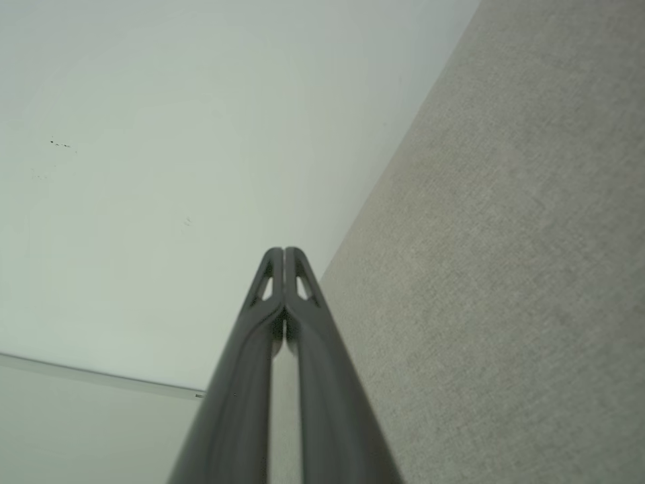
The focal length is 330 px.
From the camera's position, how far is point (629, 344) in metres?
0.141

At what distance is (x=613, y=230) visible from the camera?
15.6 centimetres

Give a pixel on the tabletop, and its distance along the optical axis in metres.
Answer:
(557, 268), 0.174 metres

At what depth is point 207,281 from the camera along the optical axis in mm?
744

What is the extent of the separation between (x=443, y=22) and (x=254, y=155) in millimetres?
357

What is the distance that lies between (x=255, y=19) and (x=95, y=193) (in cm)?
44.2

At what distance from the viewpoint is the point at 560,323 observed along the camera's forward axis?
0.546 ft

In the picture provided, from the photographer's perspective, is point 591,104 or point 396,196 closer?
point 591,104

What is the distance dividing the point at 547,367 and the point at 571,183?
0.092 meters

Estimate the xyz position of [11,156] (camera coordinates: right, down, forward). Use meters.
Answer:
(-0.588, -0.162, 0.534)

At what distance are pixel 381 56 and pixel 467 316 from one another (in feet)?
1.469

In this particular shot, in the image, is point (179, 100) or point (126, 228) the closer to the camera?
point (179, 100)

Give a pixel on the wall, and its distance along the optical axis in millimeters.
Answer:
(87, 168), 565 millimeters

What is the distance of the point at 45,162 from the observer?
549mm

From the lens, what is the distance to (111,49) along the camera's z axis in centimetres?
46.4

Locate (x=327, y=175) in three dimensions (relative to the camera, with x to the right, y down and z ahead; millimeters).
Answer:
(8, -126, 619)

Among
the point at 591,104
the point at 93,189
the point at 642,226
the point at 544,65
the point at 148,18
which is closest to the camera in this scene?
the point at 642,226

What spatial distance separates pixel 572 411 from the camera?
0.502ft

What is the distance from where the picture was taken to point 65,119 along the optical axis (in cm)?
51.2
